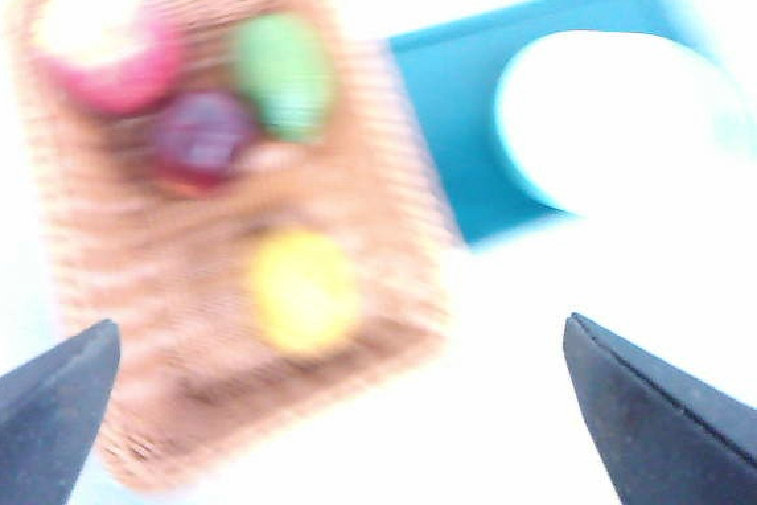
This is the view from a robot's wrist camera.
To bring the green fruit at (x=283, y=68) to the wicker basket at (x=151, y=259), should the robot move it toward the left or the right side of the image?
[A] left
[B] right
A

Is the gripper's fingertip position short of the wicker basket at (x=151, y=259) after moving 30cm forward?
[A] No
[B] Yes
A

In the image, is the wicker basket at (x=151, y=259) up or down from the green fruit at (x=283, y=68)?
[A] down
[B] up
A

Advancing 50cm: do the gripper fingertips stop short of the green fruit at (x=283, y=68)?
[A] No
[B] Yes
A

